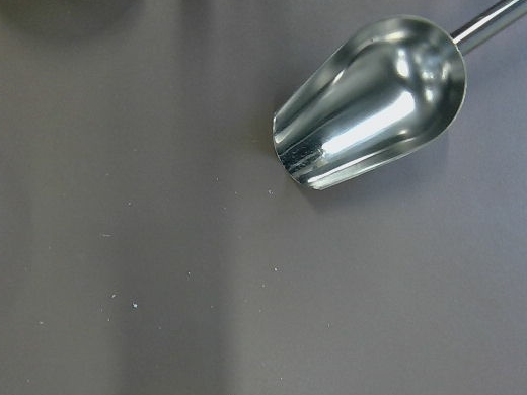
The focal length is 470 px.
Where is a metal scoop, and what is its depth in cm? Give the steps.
Location: (387, 92)
Edge pixels: (369, 25), (457, 112)
Apparent size = √((457 - 369)² + (112 - 25)²) = 124 px
Actual size ≈ 9.0 cm
Depth = focal length · actual size / apparent size = 470 · 9.0 / 124 = 34.1 cm
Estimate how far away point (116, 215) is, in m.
0.385
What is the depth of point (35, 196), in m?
0.389
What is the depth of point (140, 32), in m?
0.388
